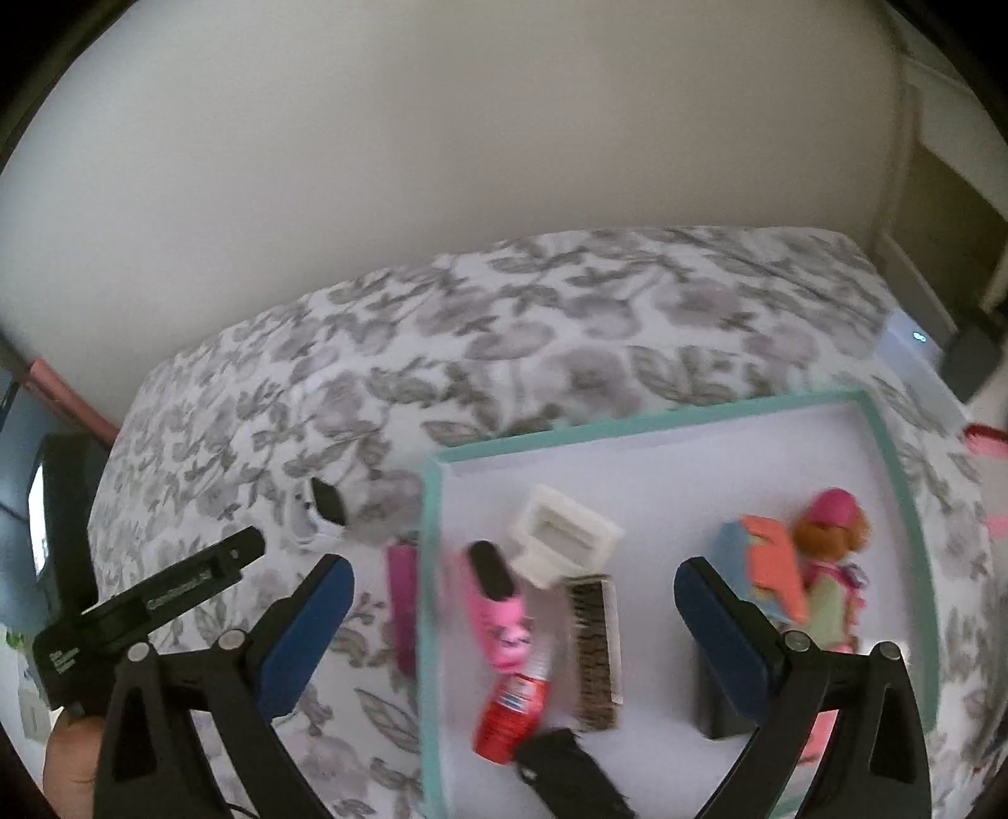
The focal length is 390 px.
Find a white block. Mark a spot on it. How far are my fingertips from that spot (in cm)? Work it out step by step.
Where the fingertips would meet: pixel (514, 551), depth ≈ 12.9 cm
White block: pixel (561, 529), depth ≈ 18.7 cm
Ahead = object depth - fingertip depth = 18.7 - 12.9 = 5.8 cm
Right of the fingertips ≈ 2.3 cm
Down from the fingertips ≈ 0.5 cm
Straight-line distance = √(ahead² + right² + down²) = √(5.8² + 2.3² + 0.5²) = 6.3 cm
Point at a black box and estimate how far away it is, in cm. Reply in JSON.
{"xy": [718, 705], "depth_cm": 11.8}
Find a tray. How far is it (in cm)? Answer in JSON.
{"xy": [668, 422], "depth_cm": 20.6}
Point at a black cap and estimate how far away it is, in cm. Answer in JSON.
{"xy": [491, 570], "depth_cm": 16.9}
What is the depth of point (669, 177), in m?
0.312
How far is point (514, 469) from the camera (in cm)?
23.7
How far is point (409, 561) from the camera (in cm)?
22.2
